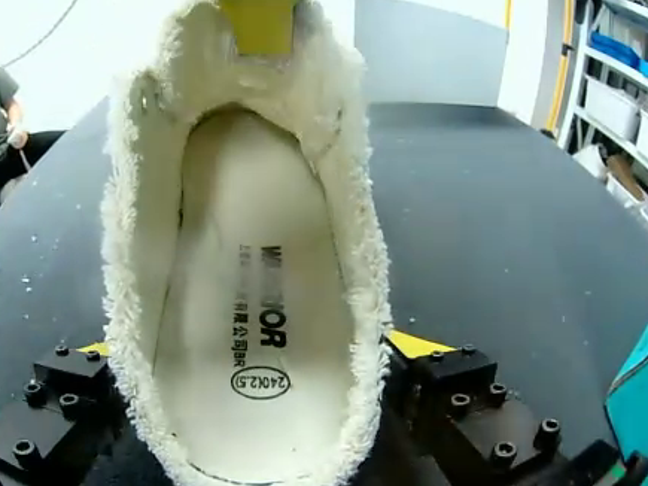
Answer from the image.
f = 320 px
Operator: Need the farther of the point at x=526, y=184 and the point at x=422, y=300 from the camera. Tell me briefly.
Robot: Farther: the point at x=526, y=184
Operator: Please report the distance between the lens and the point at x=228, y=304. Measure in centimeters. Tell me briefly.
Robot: About 11 cm.
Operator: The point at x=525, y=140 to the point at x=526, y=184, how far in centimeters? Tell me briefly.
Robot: They're about 14 cm apart.
